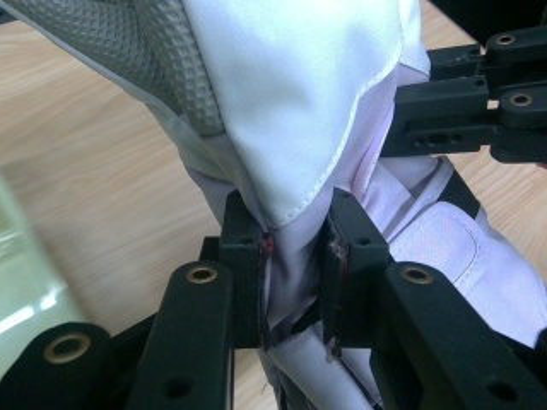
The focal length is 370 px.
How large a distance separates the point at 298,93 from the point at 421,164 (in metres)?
0.07

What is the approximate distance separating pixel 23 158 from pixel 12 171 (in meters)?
0.01

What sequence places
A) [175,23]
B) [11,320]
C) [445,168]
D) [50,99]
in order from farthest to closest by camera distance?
[50,99] > [11,320] > [445,168] > [175,23]

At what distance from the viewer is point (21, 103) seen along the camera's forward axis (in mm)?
303

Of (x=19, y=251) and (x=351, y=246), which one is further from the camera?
(x=19, y=251)

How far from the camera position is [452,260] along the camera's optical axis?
0.10 m

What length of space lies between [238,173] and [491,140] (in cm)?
8.2

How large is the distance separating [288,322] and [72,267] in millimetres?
217

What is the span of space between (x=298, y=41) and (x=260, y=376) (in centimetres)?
23.5

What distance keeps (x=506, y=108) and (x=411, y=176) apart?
3.1 cm

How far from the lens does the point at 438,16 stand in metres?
0.49

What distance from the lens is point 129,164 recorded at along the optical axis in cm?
30.0

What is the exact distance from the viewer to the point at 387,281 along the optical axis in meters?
0.07

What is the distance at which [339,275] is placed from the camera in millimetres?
76

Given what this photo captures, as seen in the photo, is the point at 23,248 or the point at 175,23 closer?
the point at 175,23

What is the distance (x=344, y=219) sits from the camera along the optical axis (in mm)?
85

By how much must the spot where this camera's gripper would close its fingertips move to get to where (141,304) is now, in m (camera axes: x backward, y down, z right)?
(-0.141, 0.063, -0.096)

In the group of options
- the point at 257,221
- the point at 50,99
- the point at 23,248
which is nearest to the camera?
the point at 257,221

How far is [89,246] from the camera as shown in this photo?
0.867ft

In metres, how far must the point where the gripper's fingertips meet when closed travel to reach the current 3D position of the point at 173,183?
0.21

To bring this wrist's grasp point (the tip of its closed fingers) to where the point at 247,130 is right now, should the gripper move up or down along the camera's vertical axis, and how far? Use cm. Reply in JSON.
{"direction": "up", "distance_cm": 2.2}

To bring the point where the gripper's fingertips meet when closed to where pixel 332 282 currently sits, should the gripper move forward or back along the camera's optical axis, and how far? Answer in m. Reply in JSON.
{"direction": "back", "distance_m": 0.032}

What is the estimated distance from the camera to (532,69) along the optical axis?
135mm

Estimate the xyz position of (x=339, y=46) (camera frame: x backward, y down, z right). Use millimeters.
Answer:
(-77, -32, 13)

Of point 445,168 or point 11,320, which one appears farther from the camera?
point 11,320

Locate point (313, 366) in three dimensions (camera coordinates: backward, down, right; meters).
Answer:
(-0.089, 0.039, 0.010)

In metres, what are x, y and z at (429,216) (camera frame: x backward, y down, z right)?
(-0.111, 0.003, 0.046)
